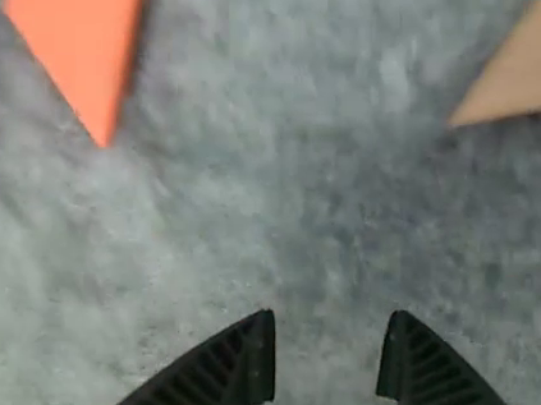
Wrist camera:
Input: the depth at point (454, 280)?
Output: 144 mm
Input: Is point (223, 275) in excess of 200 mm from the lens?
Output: No
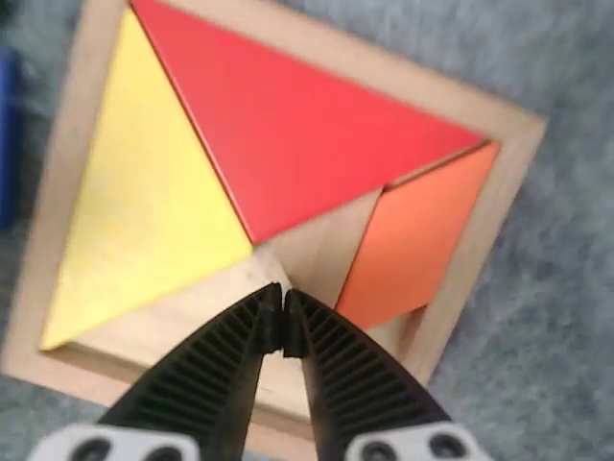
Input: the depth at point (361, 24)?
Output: 125 mm
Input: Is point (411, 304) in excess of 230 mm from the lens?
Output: No
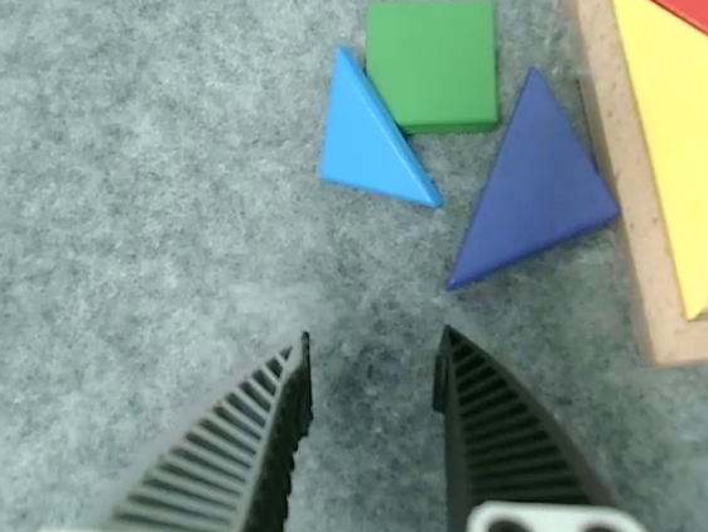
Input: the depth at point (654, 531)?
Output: 134 mm
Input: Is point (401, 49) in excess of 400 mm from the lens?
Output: No
